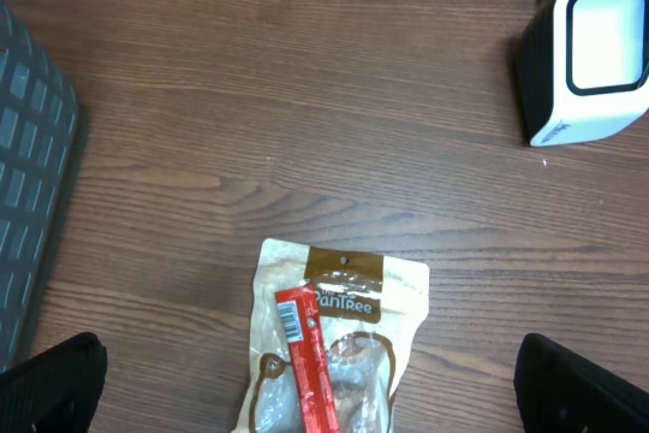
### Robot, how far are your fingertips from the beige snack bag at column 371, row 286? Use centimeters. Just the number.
26.0

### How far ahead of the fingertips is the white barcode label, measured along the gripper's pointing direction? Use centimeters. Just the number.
19.0

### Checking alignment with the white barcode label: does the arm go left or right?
left

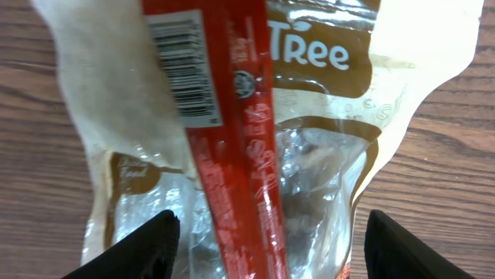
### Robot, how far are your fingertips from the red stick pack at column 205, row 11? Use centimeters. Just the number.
7.0

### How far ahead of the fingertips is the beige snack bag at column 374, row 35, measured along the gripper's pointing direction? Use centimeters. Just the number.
2.6

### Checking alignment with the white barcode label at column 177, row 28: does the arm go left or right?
left

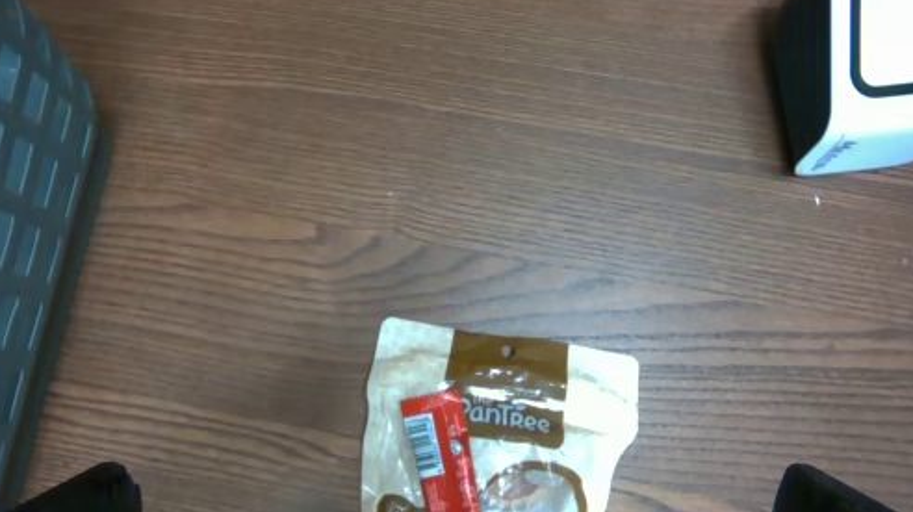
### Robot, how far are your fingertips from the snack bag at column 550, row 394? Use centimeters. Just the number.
25.4

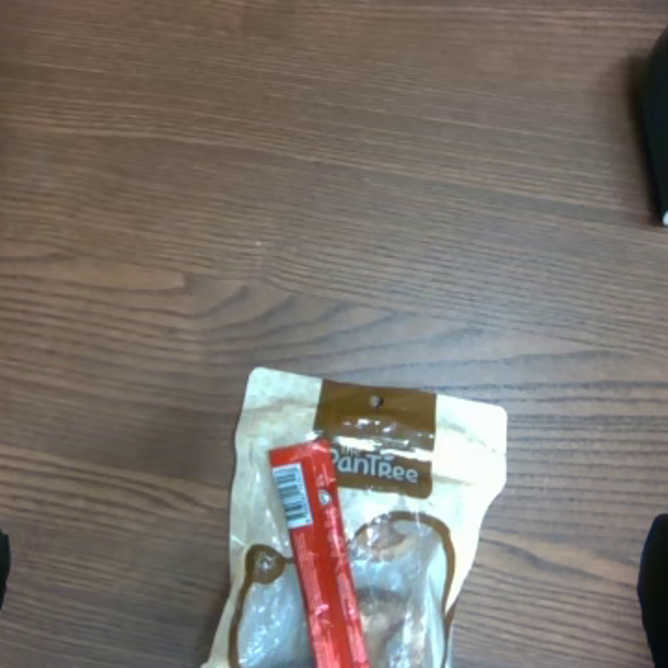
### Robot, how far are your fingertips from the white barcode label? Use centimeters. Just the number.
23.6

